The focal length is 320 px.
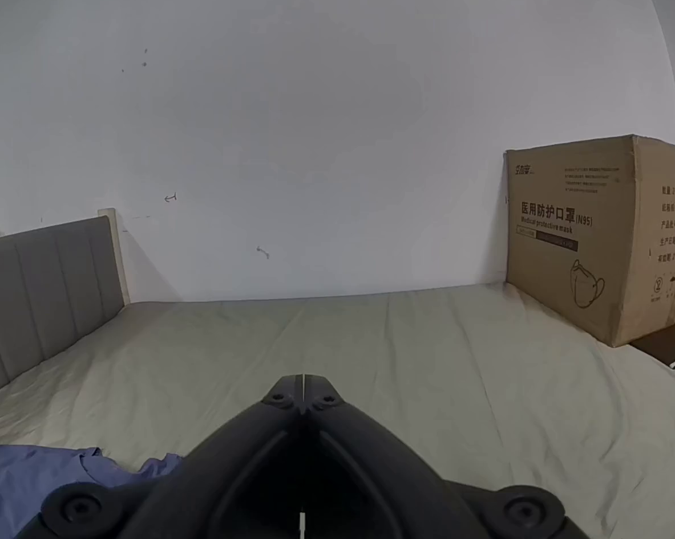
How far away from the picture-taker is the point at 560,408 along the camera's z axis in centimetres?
45.4

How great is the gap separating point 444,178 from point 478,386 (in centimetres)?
74.2

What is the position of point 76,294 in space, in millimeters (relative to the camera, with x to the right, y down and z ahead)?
(-805, 100, 790)

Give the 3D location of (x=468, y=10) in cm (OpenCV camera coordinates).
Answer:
(51.5, -93.4, 88.1)

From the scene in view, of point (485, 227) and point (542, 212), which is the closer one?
point (542, 212)

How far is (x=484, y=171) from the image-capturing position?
1.064 meters

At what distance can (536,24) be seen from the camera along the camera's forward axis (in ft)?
2.894

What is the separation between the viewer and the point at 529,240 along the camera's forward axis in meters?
0.987

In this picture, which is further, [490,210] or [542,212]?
[490,210]

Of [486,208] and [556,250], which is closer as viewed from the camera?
[556,250]

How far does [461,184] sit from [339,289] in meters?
0.572

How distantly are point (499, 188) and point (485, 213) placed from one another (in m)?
0.108

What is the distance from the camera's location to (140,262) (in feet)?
3.606

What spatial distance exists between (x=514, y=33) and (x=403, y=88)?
547 millimetres

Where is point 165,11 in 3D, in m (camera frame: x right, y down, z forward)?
(-0.639, -0.981, 0.847)

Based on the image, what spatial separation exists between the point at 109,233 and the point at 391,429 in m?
1.130

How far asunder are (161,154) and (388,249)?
886 mm

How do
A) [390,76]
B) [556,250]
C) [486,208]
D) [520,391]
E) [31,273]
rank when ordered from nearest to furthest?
[520,391], [31,273], [556,250], [390,76], [486,208]

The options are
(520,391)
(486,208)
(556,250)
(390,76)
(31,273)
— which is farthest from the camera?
(486,208)

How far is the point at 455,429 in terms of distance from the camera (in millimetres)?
461

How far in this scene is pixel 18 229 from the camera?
3.388ft

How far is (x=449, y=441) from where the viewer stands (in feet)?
1.438

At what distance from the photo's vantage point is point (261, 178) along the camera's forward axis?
1.044m
